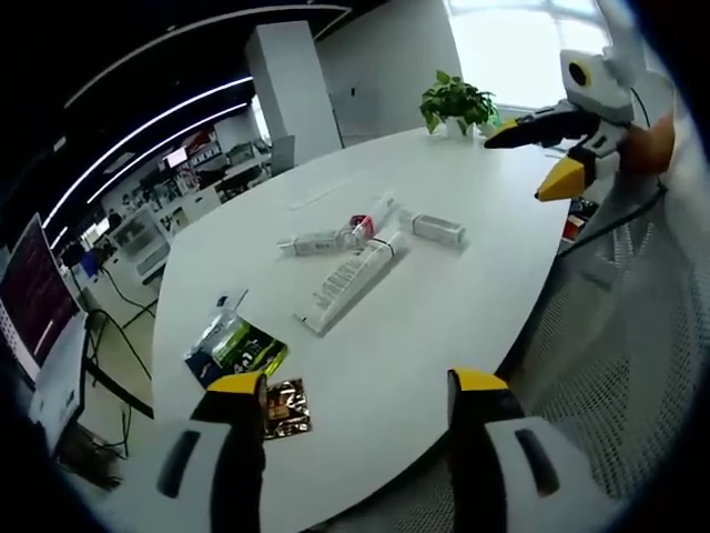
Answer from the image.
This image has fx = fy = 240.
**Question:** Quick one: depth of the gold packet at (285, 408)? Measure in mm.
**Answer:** Approximately 196 mm.

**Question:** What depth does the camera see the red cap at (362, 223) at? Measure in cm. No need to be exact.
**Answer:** About 38 cm from the camera.

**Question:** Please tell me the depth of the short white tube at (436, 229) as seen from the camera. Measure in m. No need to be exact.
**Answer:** Roughly 0.34 m from the viewpoint.

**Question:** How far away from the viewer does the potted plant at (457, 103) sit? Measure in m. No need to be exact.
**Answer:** 0.78 m from the camera.

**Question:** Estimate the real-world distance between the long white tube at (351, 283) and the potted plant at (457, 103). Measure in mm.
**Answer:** It comes to 995 mm.

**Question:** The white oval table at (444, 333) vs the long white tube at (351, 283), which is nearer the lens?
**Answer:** The white oval table, I think.

